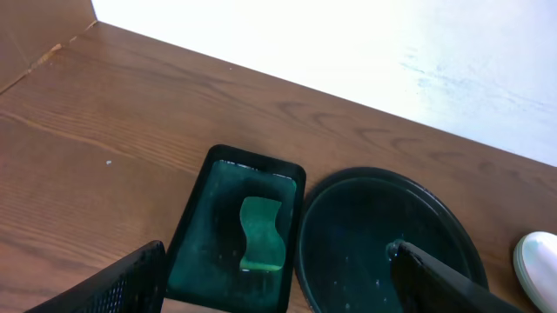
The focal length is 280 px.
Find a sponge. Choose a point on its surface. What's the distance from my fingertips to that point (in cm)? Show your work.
Where the fingertips would meet: pixel (278, 256), depth: about 9.5 cm
Sponge: pixel (264, 257), depth: about 43.1 cm
Forward = object depth - fingertip depth = 43.1 - 9.5 = 33.6 cm
Right of the fingertips: about -2.5 cm
Down from the fingertips: about 12.0 cm
Total distance = sqrt(forward^2 + right^2 + down^2) = sqrt(33.6^2 + (-2.5)^2 + 12.0^2) = 35.8 cm
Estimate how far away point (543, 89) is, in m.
0.60
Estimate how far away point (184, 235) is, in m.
0.45
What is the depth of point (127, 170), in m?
0.50
